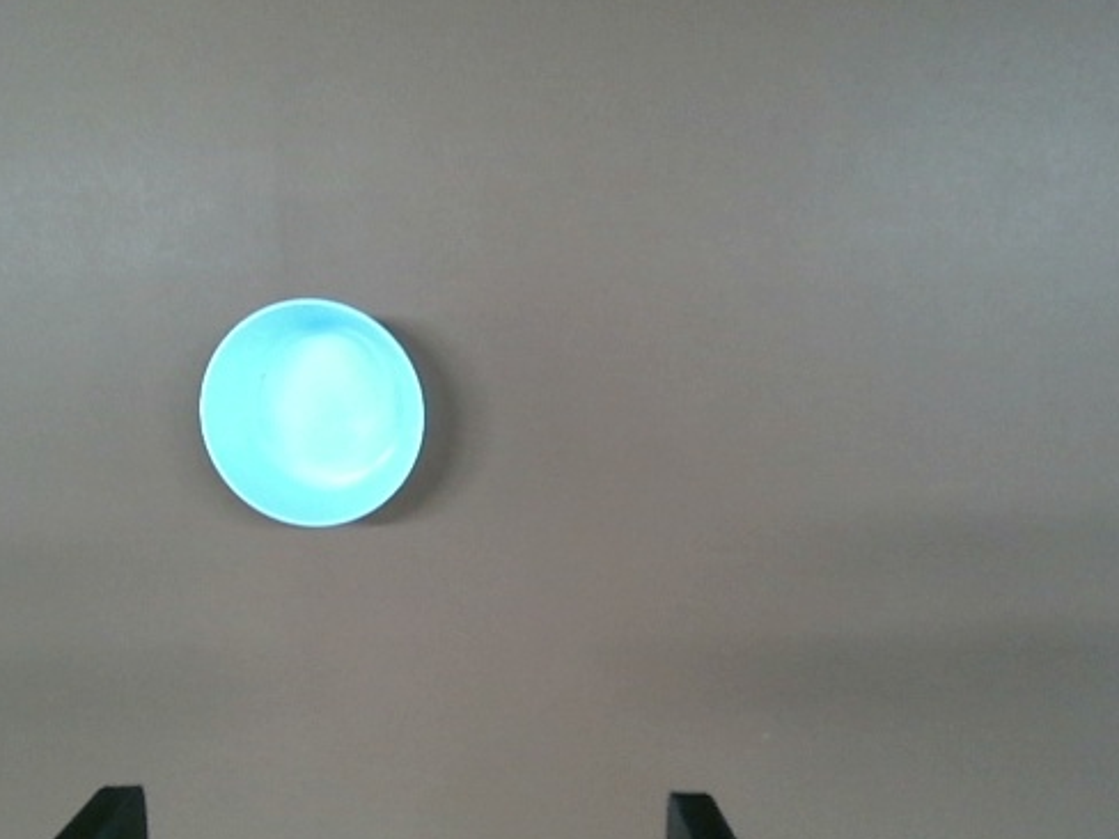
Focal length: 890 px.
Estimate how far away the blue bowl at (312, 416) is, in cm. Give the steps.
True size ≈ 12.3 cm
Edges: (231, 332), (393, 494)
Size in the image = √((393 - 231)² + (494 - 332)²) = 229 px
Depth = focal length · true size / size in the image = 890 · 12.3 / 229 = 47.8 cm
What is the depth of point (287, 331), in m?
0.49
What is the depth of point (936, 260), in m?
0.47
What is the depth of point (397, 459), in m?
0.49
